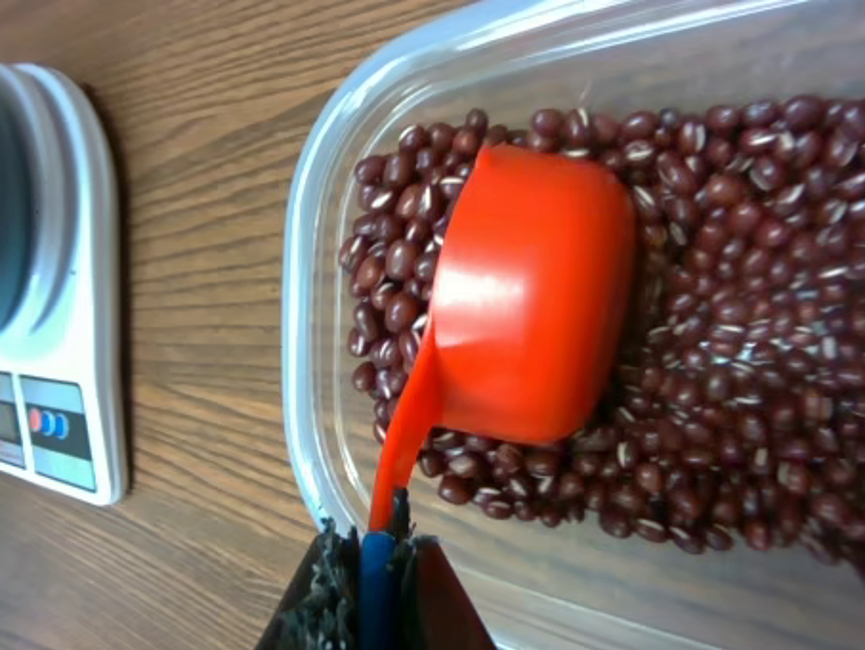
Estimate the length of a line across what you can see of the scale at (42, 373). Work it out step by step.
Physical size ≈ 21.4 cm
Opposite edges: (29, 66), (45, 486)
Size in pixels = sqrt((45 - 29)^2 + (486 - 66)^2) = 420 px
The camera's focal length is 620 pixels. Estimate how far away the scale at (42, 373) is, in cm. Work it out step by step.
Distance = focal length * physical size / size in pixels = 620 * 21.4 / 420 = 31.6 cm
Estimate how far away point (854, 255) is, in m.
0.117
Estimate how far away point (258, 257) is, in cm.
24.9
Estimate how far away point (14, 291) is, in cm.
27.6
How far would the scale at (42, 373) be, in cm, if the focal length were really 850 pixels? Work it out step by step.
Distance = focal length * physical size / size in pixels = 850 * 21.4 / 420 = 43.3 cm
